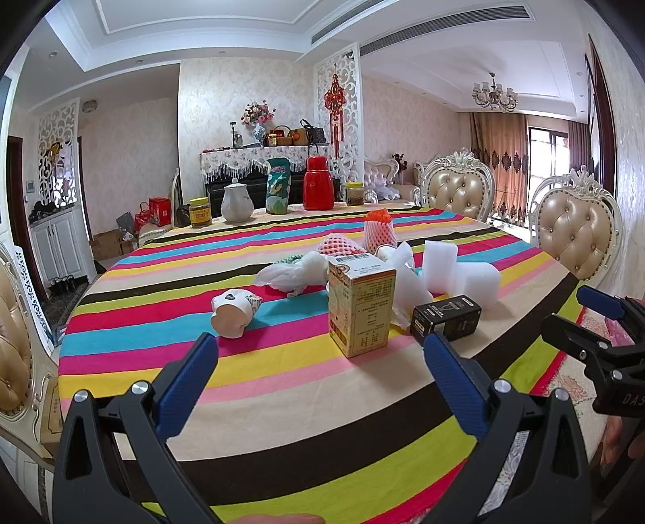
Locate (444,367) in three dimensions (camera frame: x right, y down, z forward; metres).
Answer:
(0.051, 0.043, 0.089)

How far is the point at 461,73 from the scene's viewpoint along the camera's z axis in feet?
8.687

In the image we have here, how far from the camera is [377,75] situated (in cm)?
308.8

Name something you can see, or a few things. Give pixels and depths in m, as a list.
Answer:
- green vase (278,190): 0.975 m
- yellow carton (361,306): 0.232 m
- white teapot (238,204): 0.856 m
- tipped paper cup (234,312): 0.273 m
- black box (446,319): 0.247 m
- striped cloth (282,403): 0.198 m

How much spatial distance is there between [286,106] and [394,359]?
3298mm

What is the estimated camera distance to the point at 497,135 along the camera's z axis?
3911 mm

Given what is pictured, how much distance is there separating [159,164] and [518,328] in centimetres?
401.2

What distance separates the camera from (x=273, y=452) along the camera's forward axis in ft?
0.491

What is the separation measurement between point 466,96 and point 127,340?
18.782 feet

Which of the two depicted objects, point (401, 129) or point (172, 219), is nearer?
point (172, 219)

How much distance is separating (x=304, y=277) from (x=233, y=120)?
2.895m

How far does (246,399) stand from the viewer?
20.1cm

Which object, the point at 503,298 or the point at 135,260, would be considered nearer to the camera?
the point at 503,298

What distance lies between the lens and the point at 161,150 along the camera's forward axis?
9.106 feet

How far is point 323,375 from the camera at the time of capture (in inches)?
9.15

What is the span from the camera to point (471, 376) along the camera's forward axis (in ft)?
0.235

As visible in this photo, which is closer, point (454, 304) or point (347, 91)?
point (454, 304)

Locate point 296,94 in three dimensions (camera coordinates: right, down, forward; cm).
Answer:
(-34.8, -224.8, 270.5)
